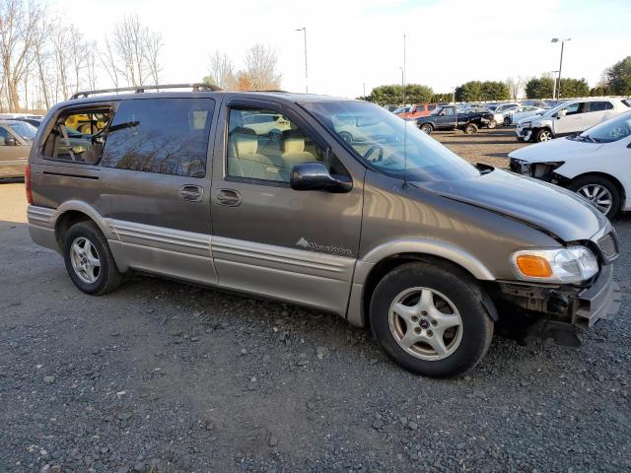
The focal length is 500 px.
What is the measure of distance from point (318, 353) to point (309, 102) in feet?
5.80

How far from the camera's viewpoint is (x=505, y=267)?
9.11 feet

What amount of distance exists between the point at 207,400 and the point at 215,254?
3.76 feet

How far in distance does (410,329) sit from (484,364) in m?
0.59

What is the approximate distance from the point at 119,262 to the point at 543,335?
3401mm

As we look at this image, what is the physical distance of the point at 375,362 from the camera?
3334 millimetres

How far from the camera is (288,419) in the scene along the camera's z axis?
279cm

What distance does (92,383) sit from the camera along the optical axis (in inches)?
125

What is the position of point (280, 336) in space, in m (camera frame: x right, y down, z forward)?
(-0.26, 0.74, 3.73)

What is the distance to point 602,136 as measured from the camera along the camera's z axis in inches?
285

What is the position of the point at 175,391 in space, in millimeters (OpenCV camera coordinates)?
(-854, 950, 3068)

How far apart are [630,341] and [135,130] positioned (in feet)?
13.4

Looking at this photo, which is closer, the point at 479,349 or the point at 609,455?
the point at 609,455

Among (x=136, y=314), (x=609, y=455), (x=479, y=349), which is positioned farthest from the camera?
(x=136, y=314)

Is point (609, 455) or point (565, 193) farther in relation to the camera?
point (565, 193)

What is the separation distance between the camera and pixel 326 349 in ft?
11.6

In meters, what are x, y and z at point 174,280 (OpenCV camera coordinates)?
(-1.18, 0.36, 4.17)

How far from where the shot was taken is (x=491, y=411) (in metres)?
2.79

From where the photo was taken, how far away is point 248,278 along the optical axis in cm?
366

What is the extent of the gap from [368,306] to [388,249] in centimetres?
50

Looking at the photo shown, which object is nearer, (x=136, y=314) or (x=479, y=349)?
(x=479, y=349)

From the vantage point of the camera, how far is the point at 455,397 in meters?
2.93

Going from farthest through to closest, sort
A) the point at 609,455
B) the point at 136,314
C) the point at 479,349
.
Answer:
the point at 136,314
the point at 479,349
the point at 609,455
